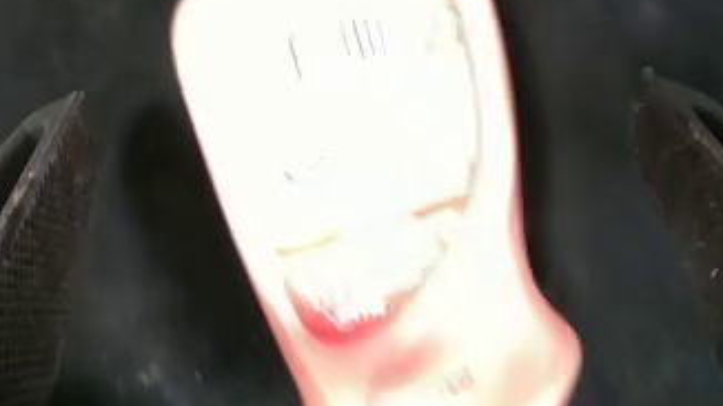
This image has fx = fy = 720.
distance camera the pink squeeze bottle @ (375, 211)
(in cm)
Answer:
The depth is 11.8 cm.
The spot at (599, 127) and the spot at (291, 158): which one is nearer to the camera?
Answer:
That would be the spot at (291, 158).
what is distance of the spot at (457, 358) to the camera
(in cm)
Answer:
About 12.5 cm.
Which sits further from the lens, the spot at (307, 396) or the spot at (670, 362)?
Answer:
I think the spot at (670, 362).
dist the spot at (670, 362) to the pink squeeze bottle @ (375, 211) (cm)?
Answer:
My estimate is 7.9 cm.
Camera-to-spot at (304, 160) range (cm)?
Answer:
Close to 11.5 cm.
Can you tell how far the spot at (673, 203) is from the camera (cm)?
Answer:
It's roughly 11.2 cm from the lens.
